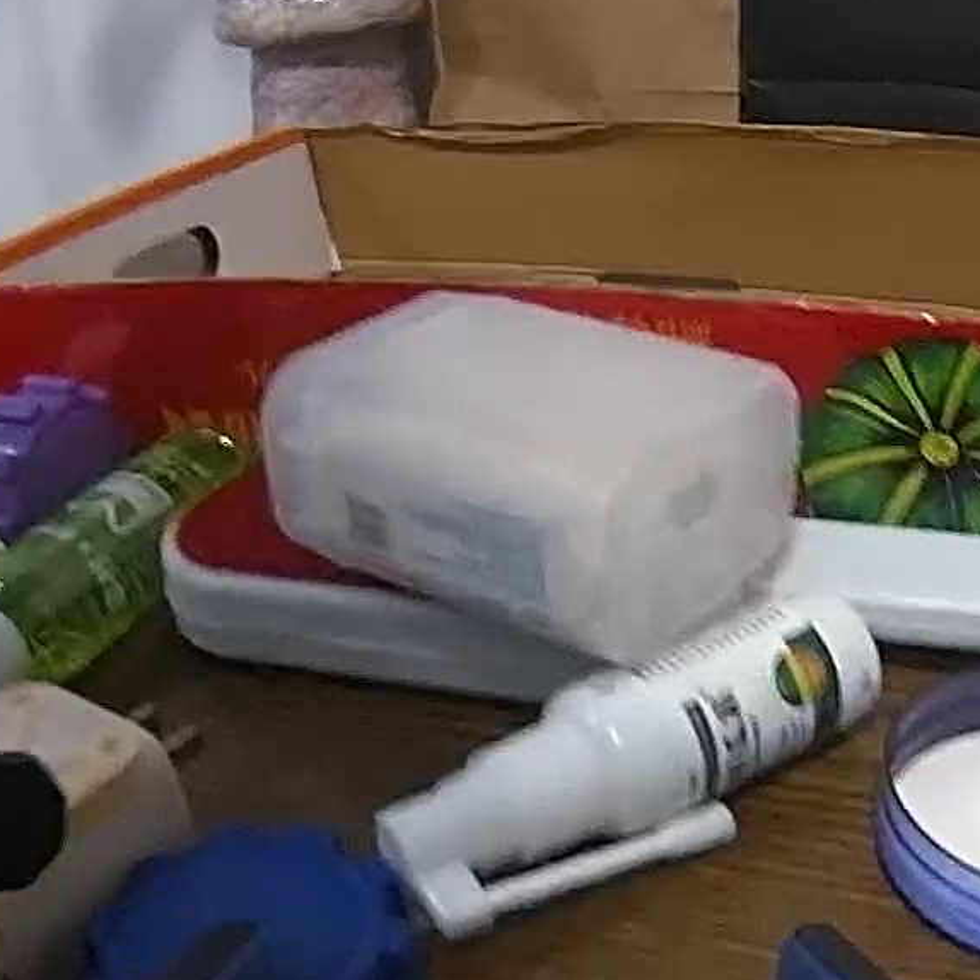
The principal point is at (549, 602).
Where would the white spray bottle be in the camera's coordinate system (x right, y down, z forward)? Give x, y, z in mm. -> (22, 16, 212)
